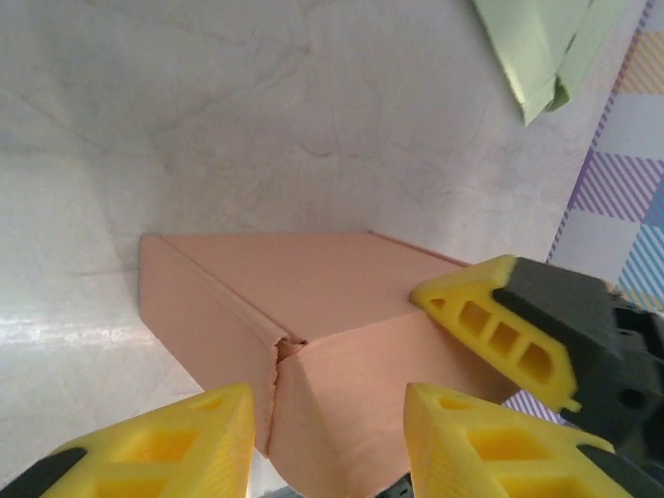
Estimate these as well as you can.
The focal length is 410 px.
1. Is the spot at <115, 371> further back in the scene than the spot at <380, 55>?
no
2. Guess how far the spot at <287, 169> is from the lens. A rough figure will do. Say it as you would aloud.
twenty-one centimetres
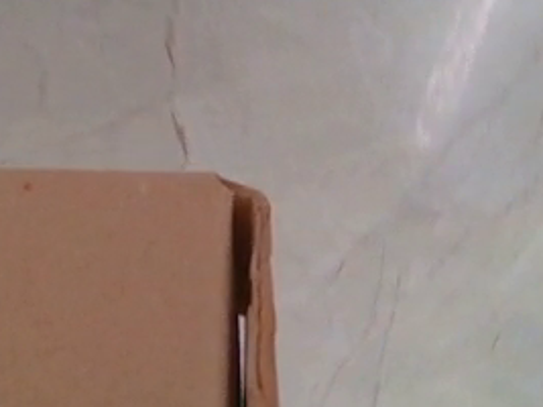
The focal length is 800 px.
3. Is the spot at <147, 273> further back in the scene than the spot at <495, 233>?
no
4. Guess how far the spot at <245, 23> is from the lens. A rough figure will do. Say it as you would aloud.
sixteen centimetres
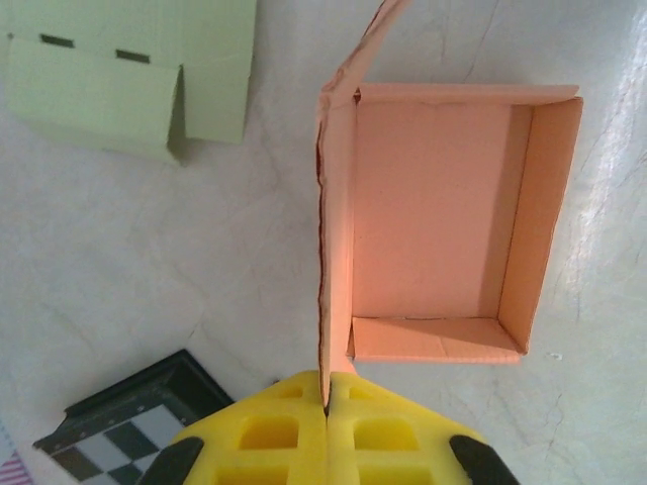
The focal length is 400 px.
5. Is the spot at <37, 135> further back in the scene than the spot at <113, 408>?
no
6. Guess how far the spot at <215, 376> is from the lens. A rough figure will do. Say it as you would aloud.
thirty-five centimetres
